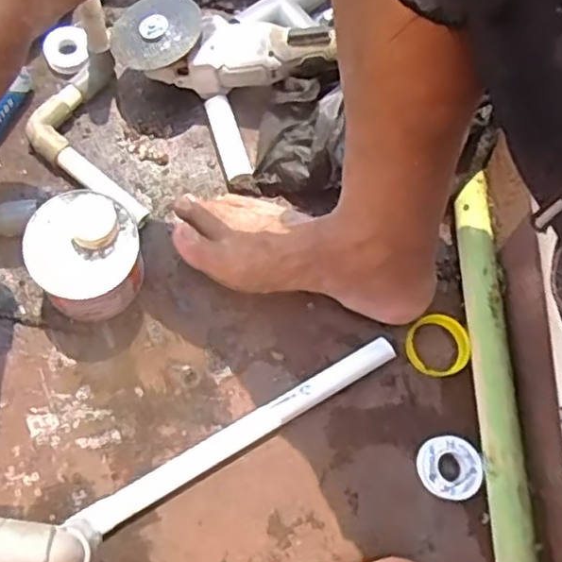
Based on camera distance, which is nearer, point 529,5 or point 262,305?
point 529,5

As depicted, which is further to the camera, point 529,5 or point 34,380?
point 34,380

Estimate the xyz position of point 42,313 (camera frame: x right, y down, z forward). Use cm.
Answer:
(-23.3, 3.0, 61.3)

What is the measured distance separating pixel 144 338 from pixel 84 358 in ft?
0.198

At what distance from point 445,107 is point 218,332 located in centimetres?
30.2

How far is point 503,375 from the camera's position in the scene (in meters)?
0.639

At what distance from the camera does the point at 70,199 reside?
554mm

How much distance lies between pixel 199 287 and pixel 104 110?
0.732 feet

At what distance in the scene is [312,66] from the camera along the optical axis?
65.3 cm

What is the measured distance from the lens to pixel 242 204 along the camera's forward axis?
0.659m

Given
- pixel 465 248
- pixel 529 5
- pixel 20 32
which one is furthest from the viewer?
pixel 465 248

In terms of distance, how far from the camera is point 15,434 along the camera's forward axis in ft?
1.918

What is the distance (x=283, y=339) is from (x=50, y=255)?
0.238 meters

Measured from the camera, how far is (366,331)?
0.659m

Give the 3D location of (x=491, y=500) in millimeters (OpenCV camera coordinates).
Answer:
(171, 181, 609)

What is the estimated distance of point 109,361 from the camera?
619 mm

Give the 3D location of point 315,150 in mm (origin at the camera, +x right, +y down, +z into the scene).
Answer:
(30, -130, 643)

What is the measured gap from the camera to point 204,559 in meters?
0.589

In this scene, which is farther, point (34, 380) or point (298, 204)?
point (298, 204)

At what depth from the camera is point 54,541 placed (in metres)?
0.397

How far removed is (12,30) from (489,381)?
1.655 feet

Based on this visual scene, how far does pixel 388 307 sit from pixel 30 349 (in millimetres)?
337

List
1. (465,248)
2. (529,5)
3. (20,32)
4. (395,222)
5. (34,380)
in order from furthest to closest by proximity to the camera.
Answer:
(465,248)
(34,380)
(395,222)
(20,32)
(529,5)
